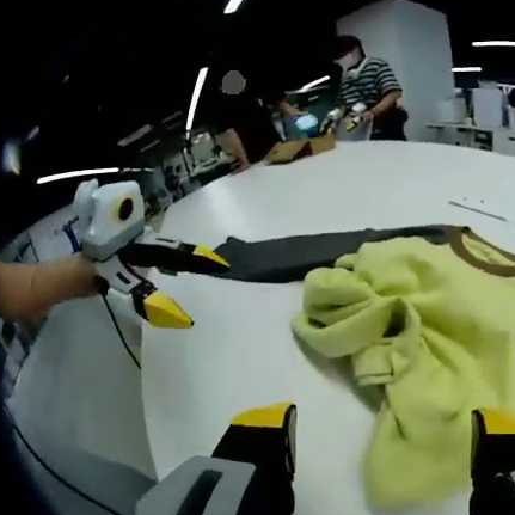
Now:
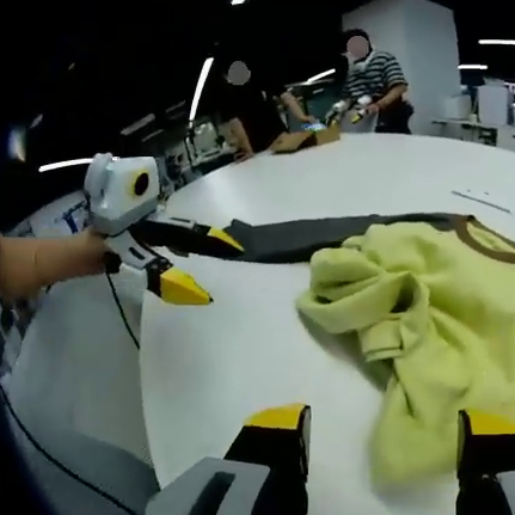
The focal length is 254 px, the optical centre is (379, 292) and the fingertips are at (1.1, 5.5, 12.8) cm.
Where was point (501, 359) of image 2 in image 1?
[494, 378]
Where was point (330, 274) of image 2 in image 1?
[322, 296]
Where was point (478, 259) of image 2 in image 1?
[473, 274]
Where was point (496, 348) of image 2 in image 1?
[489, 368]
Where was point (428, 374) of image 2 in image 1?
[419, 398]
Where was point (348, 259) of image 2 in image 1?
[339, 282]
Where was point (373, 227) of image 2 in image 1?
[365, 245]
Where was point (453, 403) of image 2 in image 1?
[444, 426]
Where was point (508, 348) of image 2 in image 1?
[502, 367]
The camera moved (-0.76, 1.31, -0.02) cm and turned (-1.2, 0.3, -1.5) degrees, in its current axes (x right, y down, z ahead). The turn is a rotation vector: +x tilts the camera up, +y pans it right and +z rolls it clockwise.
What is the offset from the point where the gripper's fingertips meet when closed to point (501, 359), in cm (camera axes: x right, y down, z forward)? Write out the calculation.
Same point in image 1: (494, 378)
Lens distortion: too large to triangulate
Estimated depth ≈ 16.6 cm
Right of the camera ≈ 8.9 cm
Down from the camera ≈ 4.9 cm
From the fingertips = (right, down, depth) - fingertips = (8.9, 4.9, 16.6) - (1.1, 5.5, 12.8) = (7.8, -0.6, 3.8) cm
Between the fingers? no
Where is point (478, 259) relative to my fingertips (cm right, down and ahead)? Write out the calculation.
Same point in image 1: (473, 274)
Lens distortion: too large to triangulate
Estimated depth ≈ 27.2 cm
Right of the camera ≈ 11.3 cm
Down from the camera ≈ -3.7 cm
From the fingertips = (right, down, depth) - fingertips = (11.3, -3.7, 27.2) - (1.1, 5.5, 12.8) = (10.2, -9.2, 14.4) cm
Between the fingers? no
